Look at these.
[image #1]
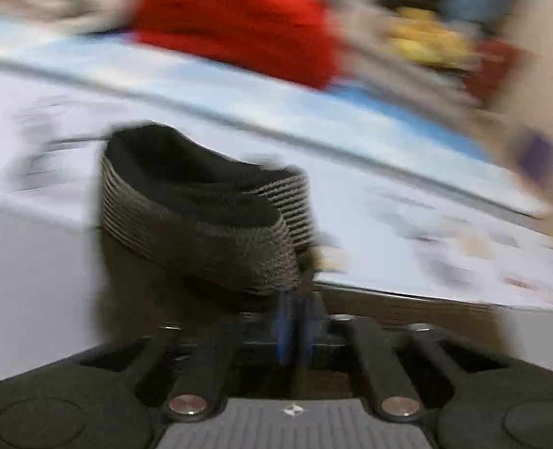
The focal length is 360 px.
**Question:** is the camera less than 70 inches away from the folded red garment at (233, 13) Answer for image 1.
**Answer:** yes

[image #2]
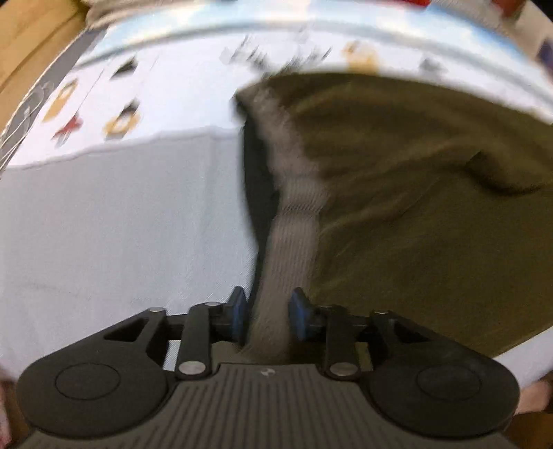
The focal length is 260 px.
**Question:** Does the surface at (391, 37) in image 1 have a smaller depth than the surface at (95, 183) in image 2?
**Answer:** no

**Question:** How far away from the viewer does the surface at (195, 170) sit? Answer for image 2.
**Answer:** 10.8 inches

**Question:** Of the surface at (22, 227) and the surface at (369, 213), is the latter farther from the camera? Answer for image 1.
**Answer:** yes

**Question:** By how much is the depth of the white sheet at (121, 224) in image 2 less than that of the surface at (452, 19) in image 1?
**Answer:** 61.9 inches

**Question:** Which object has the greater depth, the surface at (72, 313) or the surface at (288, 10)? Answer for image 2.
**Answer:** the surface at (288, 10)

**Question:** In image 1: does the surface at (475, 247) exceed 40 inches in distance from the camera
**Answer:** no

